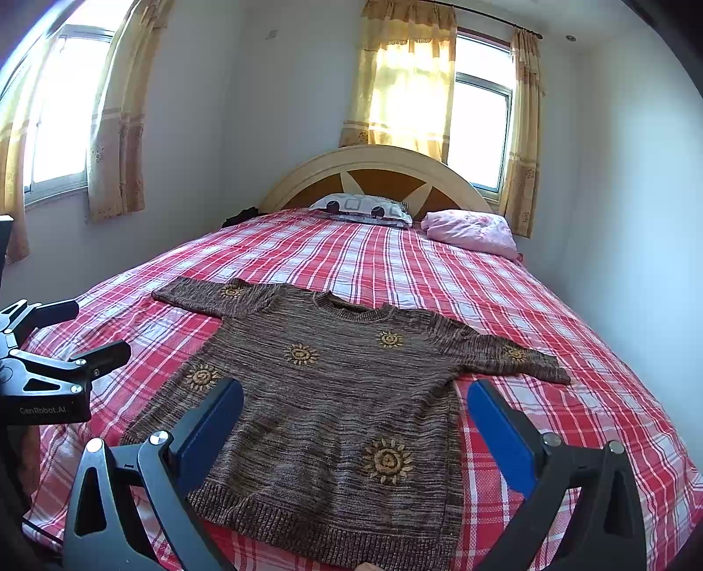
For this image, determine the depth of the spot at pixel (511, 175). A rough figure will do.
approximately 159 cm
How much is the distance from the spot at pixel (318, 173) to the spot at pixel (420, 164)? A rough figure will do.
approximately 76 cm
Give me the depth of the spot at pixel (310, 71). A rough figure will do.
approximately 158 cm
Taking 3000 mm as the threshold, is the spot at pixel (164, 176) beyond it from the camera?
no
